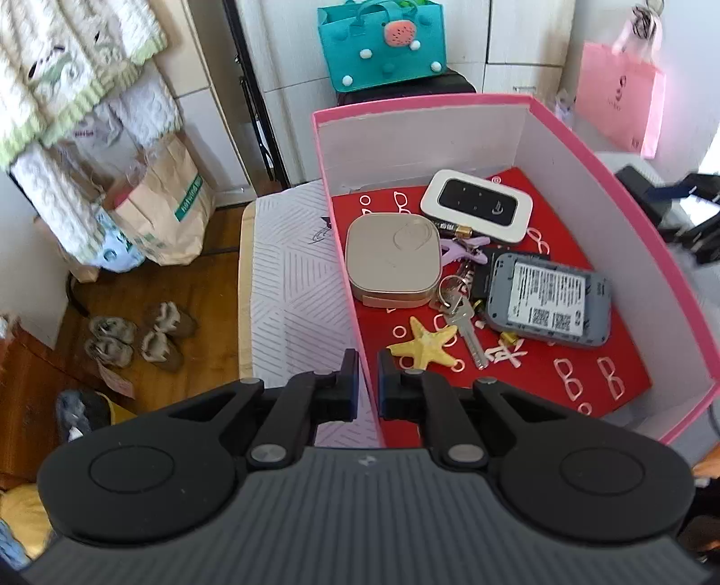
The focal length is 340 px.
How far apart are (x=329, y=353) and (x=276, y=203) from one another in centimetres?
17.9

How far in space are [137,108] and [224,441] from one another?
1109 mm

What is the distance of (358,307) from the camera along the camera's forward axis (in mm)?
261

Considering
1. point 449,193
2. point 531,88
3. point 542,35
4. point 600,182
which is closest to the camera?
point 600,182

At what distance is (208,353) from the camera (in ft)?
3.24

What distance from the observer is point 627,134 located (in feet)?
2.16

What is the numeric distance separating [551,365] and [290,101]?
98.6cm

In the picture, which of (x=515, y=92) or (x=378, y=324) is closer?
(x=378, y=324)

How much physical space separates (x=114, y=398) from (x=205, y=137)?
94.5 centimetres

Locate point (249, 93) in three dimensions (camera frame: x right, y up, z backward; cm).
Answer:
(-35.2, 56.4, -87.2)

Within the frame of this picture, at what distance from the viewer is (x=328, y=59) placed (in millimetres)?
651

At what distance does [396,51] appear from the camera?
67.0 cm

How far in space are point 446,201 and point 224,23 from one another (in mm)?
1104

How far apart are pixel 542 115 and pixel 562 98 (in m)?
1.03

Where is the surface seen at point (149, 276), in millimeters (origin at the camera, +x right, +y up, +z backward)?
(-882, 10, -1174)

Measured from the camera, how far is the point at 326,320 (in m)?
0.26

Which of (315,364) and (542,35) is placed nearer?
(315,364)

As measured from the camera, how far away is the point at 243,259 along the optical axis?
30.7 cm

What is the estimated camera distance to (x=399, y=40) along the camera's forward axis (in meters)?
0.63

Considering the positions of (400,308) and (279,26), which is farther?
(279,26)

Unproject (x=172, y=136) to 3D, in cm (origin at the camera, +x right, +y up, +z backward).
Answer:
(-61.1, 45.0, -86.9)

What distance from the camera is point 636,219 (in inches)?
6.95

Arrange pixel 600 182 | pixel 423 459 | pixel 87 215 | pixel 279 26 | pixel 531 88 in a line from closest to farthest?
1. pixel 423 459
2. pixel 600 182
3. pixel 87 215
4. pixel 279 26
5. pixel 531 88
